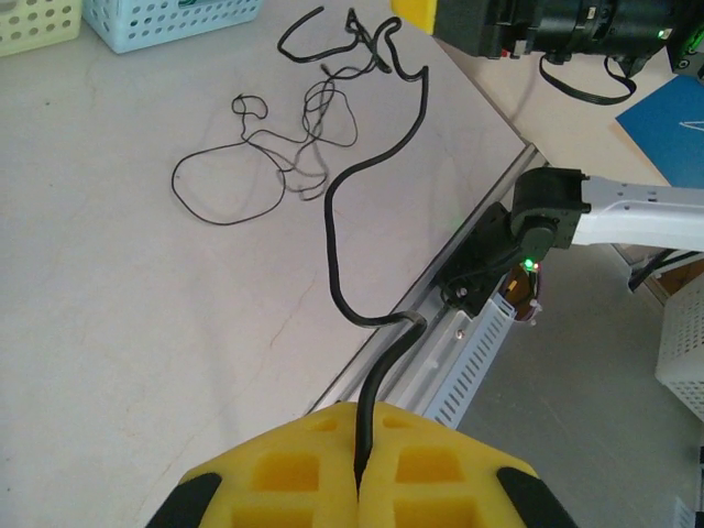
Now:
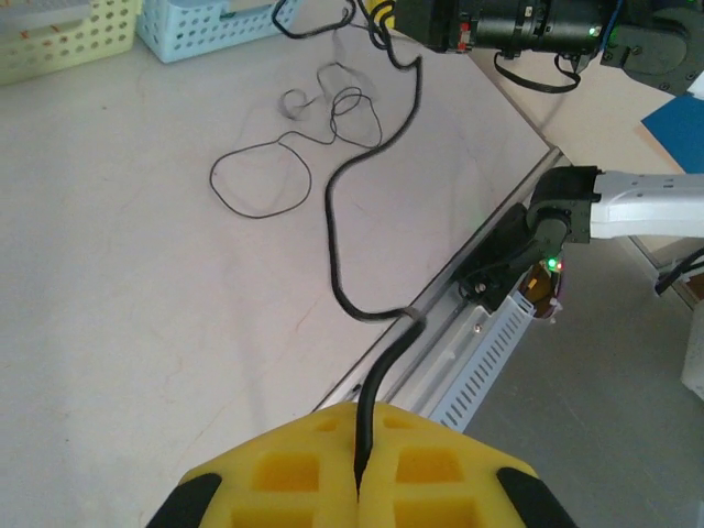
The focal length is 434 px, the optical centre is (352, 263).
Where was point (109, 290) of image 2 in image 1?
[57, 312]
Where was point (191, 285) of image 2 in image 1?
[153, 301]
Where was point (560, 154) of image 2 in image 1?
[535, 151]
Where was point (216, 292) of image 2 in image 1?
[181, 308]
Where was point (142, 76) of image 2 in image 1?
[92, 68]
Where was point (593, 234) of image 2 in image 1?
[576, 241]
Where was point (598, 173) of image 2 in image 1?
[583, 178]
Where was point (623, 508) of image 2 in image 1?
[605, 510]
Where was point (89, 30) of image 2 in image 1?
[26, 14]
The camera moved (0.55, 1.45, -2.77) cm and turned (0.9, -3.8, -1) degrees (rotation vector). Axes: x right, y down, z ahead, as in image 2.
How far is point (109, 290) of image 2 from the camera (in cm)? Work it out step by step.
Same point in image 1: (57, 312)
Lens distortion: small
Corrected for the turn = (57, 312) rotated by (-0.9, 3.8, 1) degrees = (96, 312)
Parallax in y = 312 - 290 = 22 px
Pixels from centre = 312 - 263 = 49 px
Depth = (focal length * move down - pixels from centre * move ahead) / parallax = (434 * 1.45 - 49 * (-2.77)) / 22 = (629.3 - (-135.73)) / 22 = 765.03 / 22 = 34.8 cm
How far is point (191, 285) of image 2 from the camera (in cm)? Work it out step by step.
Same point in image 1: (153, 301)
Lens distortion: small
Corrected for the turn = (153, 301) rotated by (-0.9, 3.8, 1) degrees = (186, 304)
Parallax in y = 304 - 285 = 19 px
Pixels from centre = 304 - 263 = 41 px
Depth = (focal length * move down - pixels from centre * move ahead) / parallax = (434 * 1.45 - 41 * (-2.77)) / 19 = (629.3 - (-113.57)) / 19 = 742.87 / 19 = 39.1 cm
